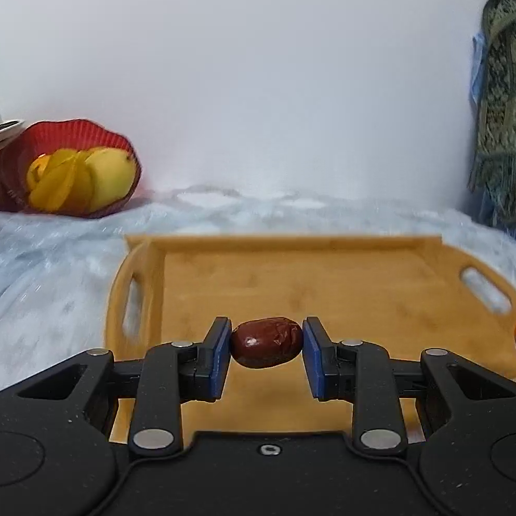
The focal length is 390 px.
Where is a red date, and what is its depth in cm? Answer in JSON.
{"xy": [267, 343], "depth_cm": 13.7}
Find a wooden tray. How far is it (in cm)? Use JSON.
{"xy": [376, 269], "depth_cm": 41.2}
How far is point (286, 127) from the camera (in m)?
0.710
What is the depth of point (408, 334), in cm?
31.3
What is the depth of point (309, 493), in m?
0.048
